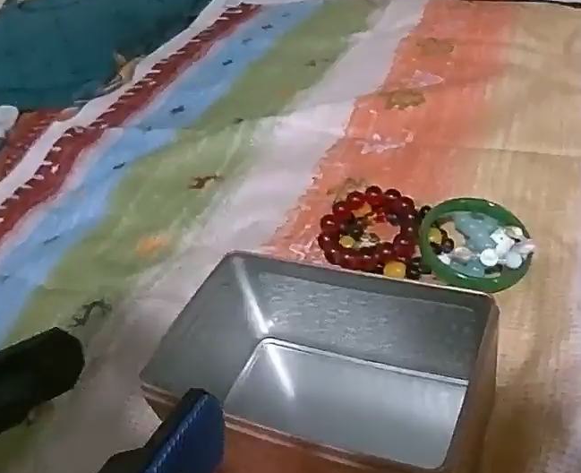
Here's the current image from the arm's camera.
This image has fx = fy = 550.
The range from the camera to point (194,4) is 90.0 centimetres.
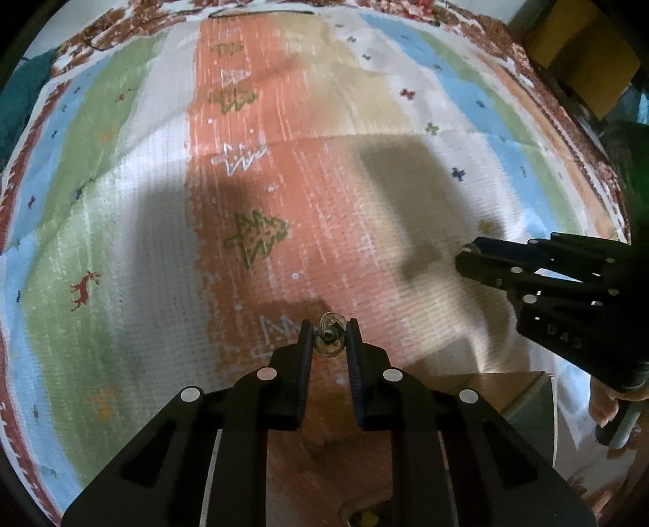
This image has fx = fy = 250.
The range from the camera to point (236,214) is 15.5 centimetres.
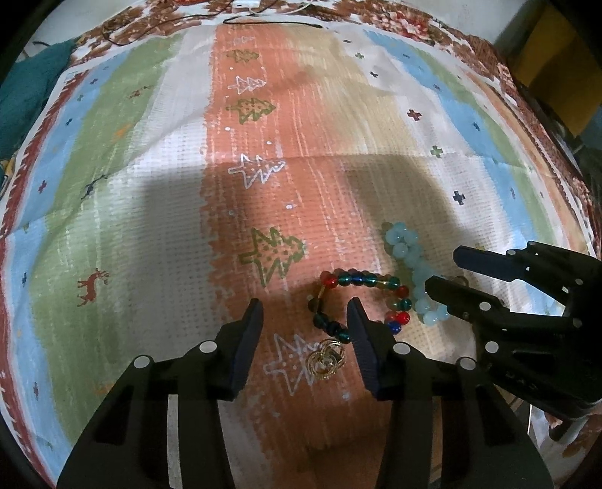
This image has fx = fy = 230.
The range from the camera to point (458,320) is 15.4 centimetres.
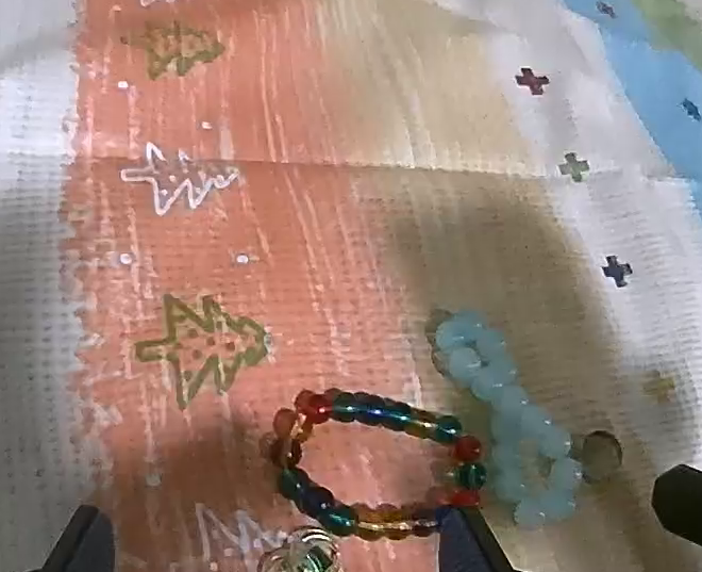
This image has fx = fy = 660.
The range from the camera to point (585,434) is 23.9 centimetres.
